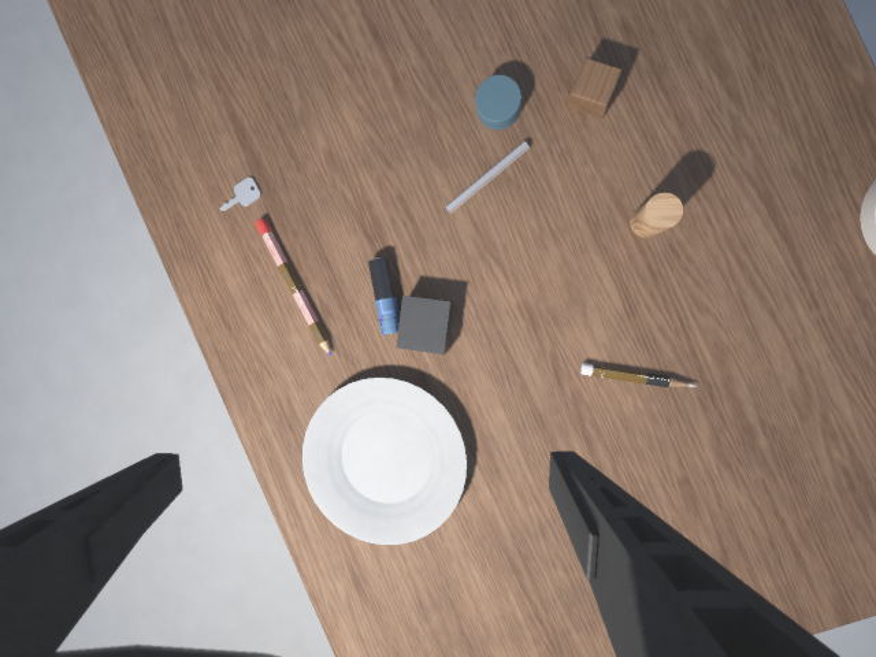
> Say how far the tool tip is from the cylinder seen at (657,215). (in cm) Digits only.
32.0
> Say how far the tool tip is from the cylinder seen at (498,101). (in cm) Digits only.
36.4
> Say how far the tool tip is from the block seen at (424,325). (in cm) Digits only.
30.1
